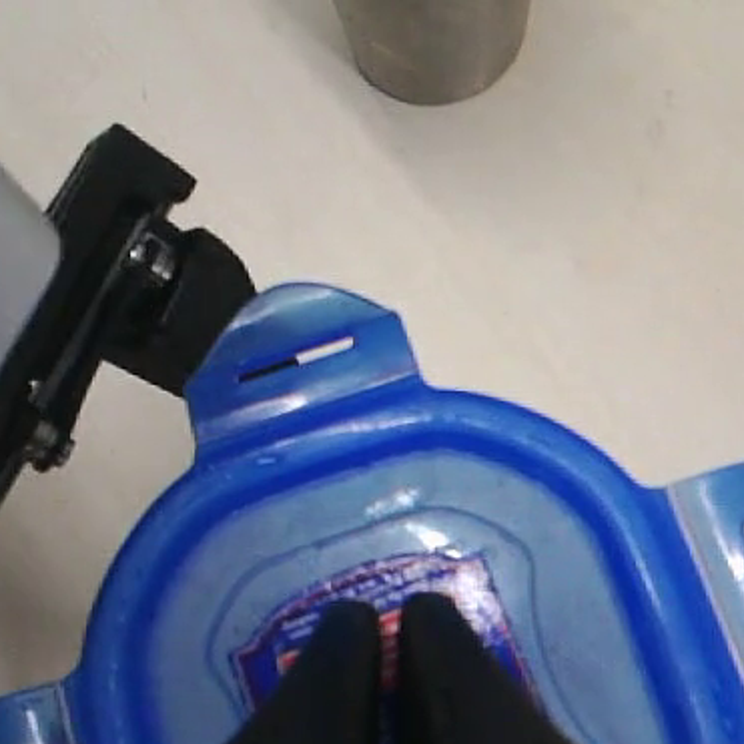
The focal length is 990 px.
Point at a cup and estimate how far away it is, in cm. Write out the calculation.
Pixel: (432, 43)
Endpoints: (351, 53), (518, 53)
Apparent span = 518 - 351 = 167 px
Physical span: about 5.4 cm
Distance from the camera = focal length * physical span / apparent span = 990 * 5.4 / 167 = 32.0 cm
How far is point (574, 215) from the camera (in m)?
0.320
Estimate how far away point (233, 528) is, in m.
0.130
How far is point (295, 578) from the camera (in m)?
0.128
